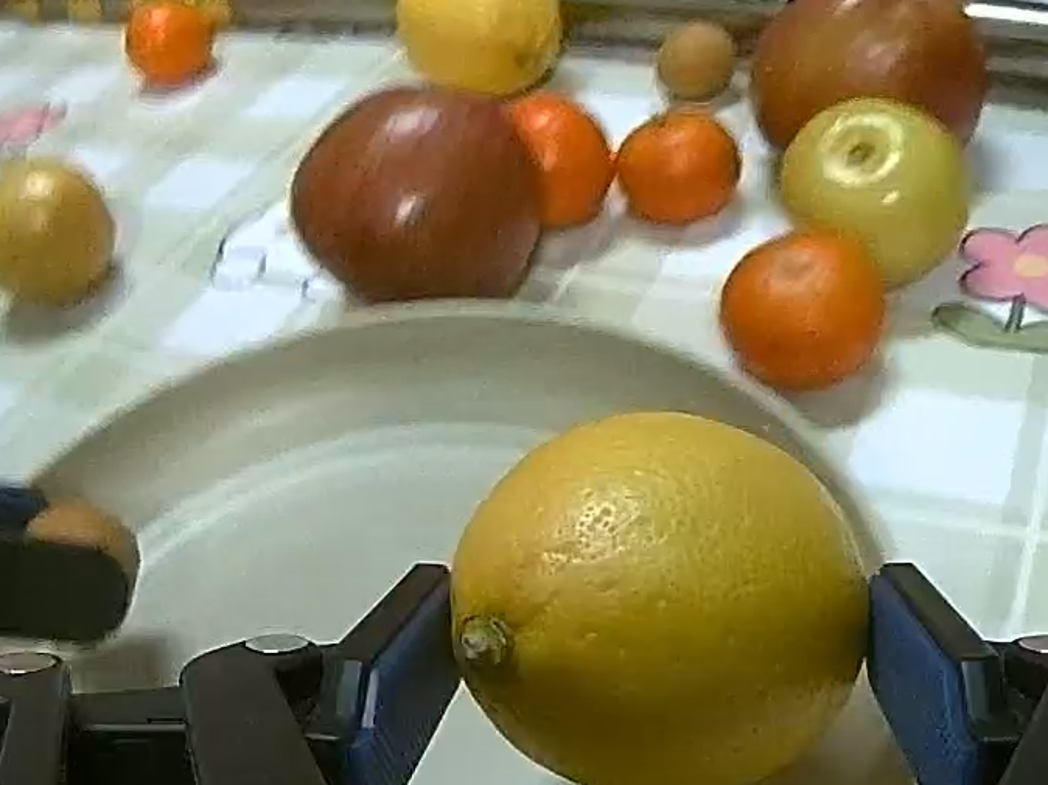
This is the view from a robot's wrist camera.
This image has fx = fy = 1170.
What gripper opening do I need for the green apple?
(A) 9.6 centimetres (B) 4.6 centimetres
(B)
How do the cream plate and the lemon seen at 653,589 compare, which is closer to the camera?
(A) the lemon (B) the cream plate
(A)
